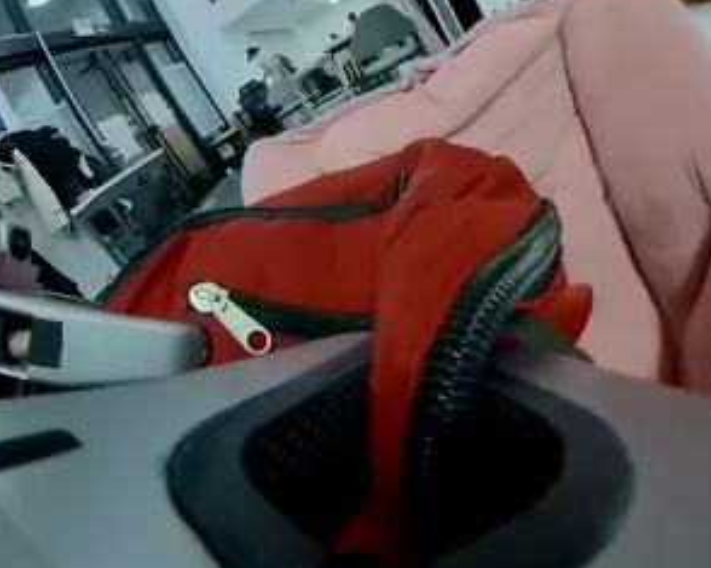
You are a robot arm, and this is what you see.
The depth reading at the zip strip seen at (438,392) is 4 in.
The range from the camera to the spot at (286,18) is 179 in.
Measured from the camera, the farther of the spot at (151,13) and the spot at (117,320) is the spot at (151,13).
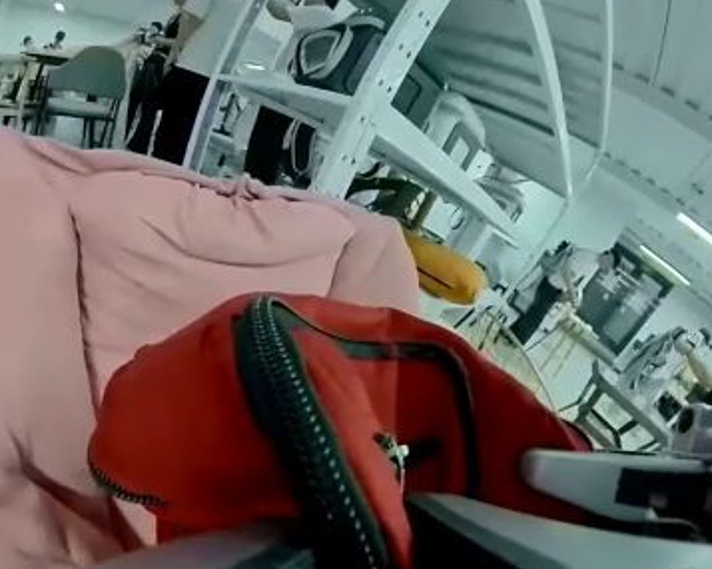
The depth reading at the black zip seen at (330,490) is 3 in.
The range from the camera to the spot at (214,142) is 97 in.
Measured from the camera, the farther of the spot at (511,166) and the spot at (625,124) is the spot at (625,124).
